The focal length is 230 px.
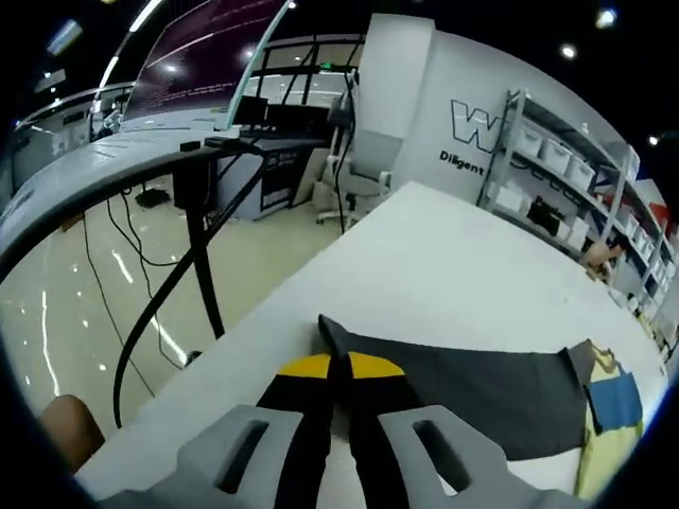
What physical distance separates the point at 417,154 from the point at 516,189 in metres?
1.14

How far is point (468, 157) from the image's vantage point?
2.03 m

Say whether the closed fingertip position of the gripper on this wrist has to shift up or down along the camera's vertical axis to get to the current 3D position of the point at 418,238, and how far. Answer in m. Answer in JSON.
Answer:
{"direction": "up", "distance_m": 0.081}

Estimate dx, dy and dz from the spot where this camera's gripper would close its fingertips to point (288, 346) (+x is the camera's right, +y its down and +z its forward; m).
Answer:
(-0.041, 0.021, 0.038)

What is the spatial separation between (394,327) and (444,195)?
77.2 centimetres

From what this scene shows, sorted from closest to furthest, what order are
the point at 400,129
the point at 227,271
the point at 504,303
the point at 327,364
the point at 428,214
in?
the point at 327,364 → the point at 504,303 → the point at 428,214 → the point at 227,271 → the point at 400,129

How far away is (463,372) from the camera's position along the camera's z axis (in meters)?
0.16

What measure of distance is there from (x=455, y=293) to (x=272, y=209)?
6.852 feet

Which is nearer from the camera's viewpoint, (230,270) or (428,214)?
(428,214)

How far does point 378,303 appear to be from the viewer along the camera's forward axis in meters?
0.23

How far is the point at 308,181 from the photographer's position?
7.474 feet

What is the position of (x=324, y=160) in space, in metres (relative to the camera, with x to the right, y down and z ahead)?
(-0.208, -0.983, 2.200)

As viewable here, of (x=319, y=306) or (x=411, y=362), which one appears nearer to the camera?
(x=411, y=362)

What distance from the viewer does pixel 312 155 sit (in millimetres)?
1970

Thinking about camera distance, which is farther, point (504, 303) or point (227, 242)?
point (227, 242)

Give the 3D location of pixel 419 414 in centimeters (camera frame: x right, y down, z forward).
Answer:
(2.4, 5.0, 5.5)

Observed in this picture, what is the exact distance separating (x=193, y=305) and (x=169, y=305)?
17.6cm

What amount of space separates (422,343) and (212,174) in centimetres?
216.0

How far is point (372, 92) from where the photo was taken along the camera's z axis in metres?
1.85

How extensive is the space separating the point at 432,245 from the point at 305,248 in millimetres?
1528

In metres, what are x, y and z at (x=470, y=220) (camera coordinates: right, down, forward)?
(0.387, -0.107, 0.608)

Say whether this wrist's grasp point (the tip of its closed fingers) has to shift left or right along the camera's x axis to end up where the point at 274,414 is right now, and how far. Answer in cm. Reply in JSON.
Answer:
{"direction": "left", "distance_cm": 2.0}

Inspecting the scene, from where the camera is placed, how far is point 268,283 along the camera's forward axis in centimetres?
140.6

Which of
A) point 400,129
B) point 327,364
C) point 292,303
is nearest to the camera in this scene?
point 327,364

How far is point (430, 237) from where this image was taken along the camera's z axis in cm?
41.1

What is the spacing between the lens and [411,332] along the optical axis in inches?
7.86

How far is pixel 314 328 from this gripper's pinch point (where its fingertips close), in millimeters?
65
